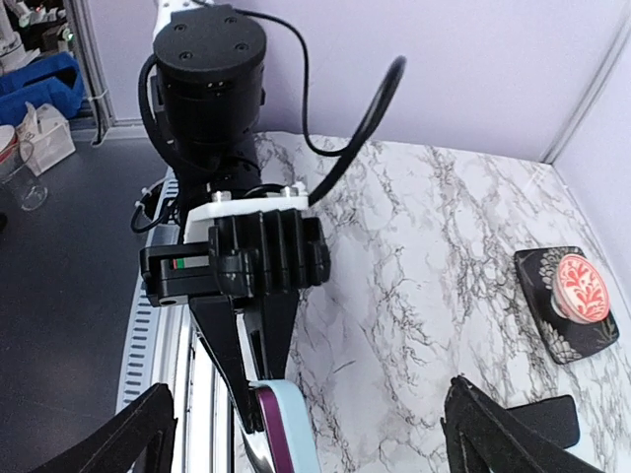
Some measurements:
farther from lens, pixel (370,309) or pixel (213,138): Pixel (370,309).
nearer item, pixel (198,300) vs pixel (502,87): Pixel (198,300).
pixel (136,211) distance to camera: 45.2 centimeters.
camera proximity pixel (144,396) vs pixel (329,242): Pixel (144,396).
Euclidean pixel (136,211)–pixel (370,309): 35.2 centimeters.
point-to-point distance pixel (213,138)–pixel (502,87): 65.0 centimeters.
